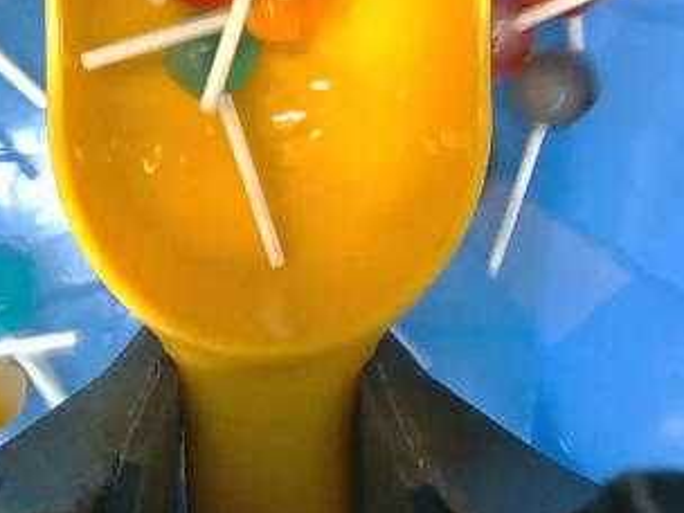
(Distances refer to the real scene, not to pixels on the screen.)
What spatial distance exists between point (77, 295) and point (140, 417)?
0.137 m

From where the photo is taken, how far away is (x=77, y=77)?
0.115 meters

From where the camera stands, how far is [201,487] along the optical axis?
0.366 ft

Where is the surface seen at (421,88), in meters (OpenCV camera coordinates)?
(0.011, -0.023, 0.120)

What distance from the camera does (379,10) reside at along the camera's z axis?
0.124 metres

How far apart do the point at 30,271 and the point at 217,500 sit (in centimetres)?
12.8

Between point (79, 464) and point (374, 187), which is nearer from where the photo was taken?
point (79, 464)

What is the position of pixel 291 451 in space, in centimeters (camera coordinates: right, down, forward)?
(-0.6, 2.4, 10.9)

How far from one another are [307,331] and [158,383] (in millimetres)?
19

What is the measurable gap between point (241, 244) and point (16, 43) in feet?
0.379

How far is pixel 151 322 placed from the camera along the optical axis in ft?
0.356

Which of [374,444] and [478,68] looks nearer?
[374,444]

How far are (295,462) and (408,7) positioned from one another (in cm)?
6.3

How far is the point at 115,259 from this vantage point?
0.366 feet

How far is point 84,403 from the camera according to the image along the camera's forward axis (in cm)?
10.0

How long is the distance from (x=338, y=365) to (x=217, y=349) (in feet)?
0.050

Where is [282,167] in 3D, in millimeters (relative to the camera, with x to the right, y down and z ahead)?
(-9, -13, 123)

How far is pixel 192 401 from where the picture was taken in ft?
0.364

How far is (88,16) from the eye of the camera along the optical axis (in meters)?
0.116

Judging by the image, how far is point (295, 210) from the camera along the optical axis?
121mm

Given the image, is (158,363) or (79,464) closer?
(79,464)
